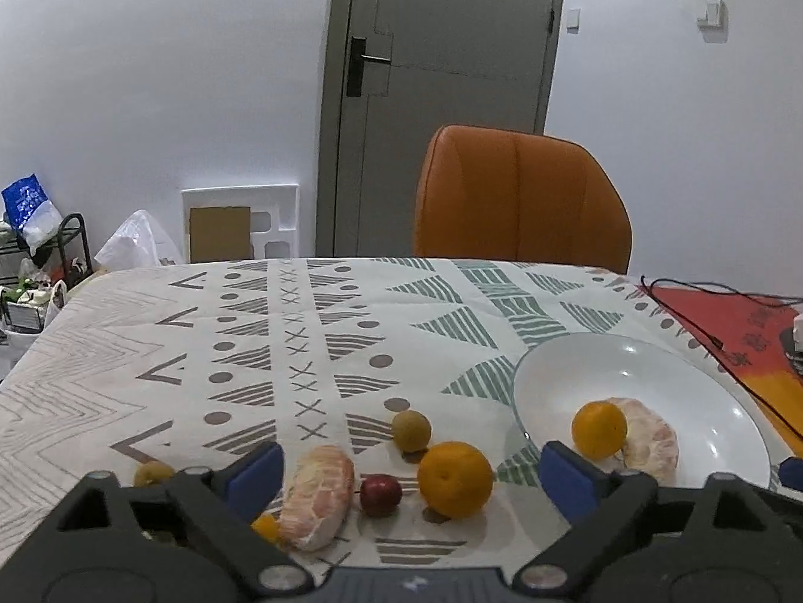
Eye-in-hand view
### Which is the narrower of the two in the real world, the dark fruit at pixel 380,491 or the small orange at pixel 453,475?
the dark fruit

### Regarding the picture, is the dark fruit at pixel 380,491 down or up from the white plate at pixel 567,372?
down

### Keeping the dark fruit at pixel 380,491 where it is, which way must the white plate at pixel 567,372 be moved to reach it, right or left?
left

### Answer farther or closer: relative to the camera, which way must the white plate at pixel 567,372 move to reach the dark fruit at pixel 380,491?
closer

### How far should the white plate at pixel 567,372 move left/right, up/down and forward/back, in the camera's frame, to reach where the small orange at pixel 453,475 is?
left by 98mm, down by 47mm, back by 106mm

